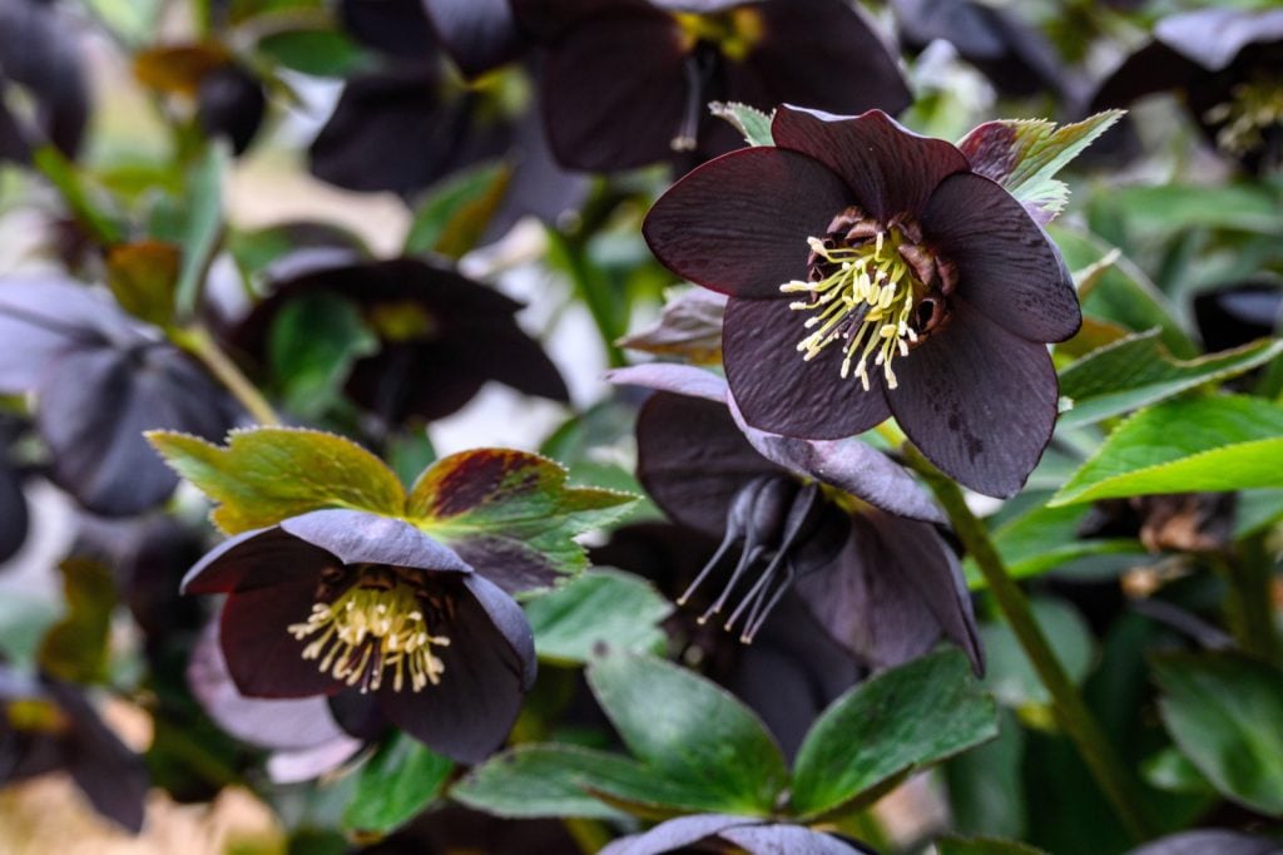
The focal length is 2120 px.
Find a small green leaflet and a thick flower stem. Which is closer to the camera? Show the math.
Small green leaflet: pixel (1033, 157), depth ~ 29.2 cm
Thick flower stem: pixel (1038, 655), depth ~ 34.5 cm
Depths: 29.2 < 34.5
Closer: small green leaflet
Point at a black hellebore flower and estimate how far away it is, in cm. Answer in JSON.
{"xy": [877, 291], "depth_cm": 30.8}
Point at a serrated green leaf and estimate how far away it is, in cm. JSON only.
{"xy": [280, 474], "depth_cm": 33.6}
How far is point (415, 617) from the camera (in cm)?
33.4
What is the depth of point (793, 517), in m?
0.324
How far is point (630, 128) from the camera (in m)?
0.405
